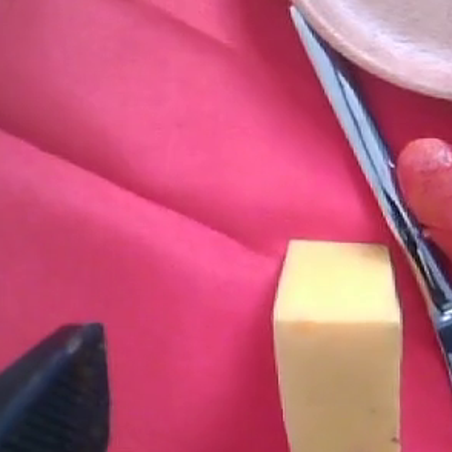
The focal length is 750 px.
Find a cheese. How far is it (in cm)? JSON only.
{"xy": [335, 315], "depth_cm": 19.8}
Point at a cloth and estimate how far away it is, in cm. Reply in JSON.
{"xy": [126, 146], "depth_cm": 24.7}
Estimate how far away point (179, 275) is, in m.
0.24
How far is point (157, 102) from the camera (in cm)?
24.8
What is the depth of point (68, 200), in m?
0.25
